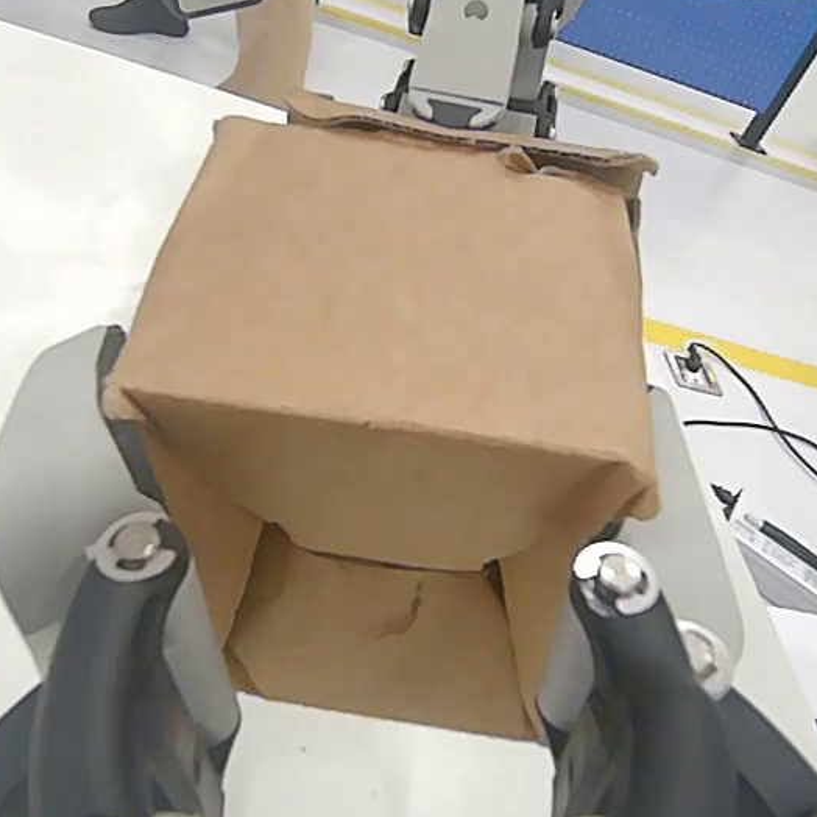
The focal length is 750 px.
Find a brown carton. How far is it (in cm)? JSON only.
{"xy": [378, 373], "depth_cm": 10.5}
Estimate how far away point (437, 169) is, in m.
0.125
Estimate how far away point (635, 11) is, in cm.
289.2
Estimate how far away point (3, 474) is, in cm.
9.9
